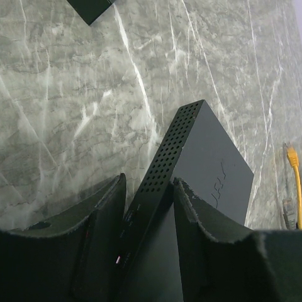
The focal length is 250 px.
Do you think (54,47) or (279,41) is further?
(279,41)

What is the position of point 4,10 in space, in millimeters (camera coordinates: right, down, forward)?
(-71, -68, 121)

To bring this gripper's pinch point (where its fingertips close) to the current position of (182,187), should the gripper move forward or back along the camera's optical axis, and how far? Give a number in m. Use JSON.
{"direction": "back", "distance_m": 0.028}

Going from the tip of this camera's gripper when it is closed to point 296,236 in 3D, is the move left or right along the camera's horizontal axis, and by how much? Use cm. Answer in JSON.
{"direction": "right", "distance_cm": 2.1}

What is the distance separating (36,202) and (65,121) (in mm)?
45

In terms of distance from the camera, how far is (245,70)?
1.070 ft

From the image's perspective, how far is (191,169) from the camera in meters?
0.168

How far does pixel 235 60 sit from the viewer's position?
12.08 inches

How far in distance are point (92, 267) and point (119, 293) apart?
44mm

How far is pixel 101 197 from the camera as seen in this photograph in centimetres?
10.6

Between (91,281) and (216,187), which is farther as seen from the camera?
(216,187)

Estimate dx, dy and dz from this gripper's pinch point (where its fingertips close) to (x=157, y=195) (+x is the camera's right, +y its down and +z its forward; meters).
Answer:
(0.005, 0.008, -0.003)

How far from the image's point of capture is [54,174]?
0.415 ft

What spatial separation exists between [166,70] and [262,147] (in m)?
0.196

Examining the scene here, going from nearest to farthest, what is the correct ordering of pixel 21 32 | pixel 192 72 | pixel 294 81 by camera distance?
1. pixel 21 32
2. pixel 192 72
3. pixel 294 81

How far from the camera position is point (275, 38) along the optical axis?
17.93 inches

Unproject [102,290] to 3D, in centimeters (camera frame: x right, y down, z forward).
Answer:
(-1.9, 5.5, 9.6)

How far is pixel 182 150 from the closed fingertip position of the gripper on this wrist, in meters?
0.034

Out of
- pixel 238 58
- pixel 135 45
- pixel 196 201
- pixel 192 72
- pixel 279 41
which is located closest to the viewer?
pixel 196 201

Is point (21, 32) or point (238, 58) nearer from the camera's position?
point (21, 32)

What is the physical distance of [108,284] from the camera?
107mm

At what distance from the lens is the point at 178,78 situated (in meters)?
0.214

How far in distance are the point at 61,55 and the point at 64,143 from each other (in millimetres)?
50

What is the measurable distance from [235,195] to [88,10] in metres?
0.174

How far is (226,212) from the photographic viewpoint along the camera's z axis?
0.629 feet

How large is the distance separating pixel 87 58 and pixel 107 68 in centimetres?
1.5

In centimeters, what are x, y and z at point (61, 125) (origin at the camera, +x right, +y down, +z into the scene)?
(-4.8, -1.4, 13.3)
